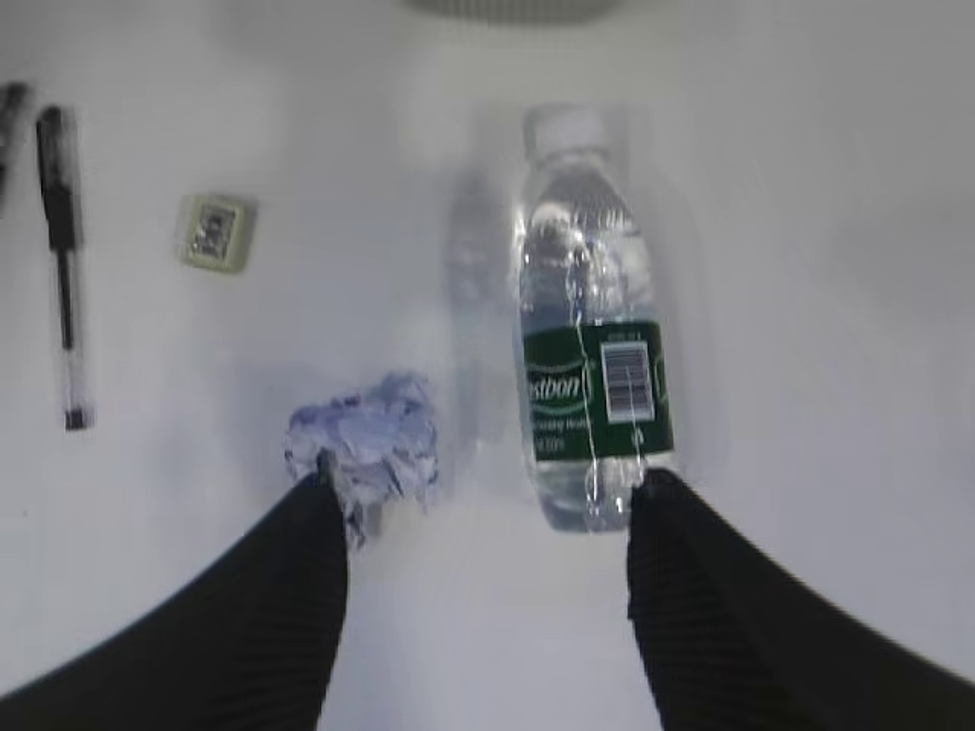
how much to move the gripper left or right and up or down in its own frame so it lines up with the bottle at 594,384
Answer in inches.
1.9 in to the right, then 2.7 in down.
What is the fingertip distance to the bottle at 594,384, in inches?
Around 7.3 in.
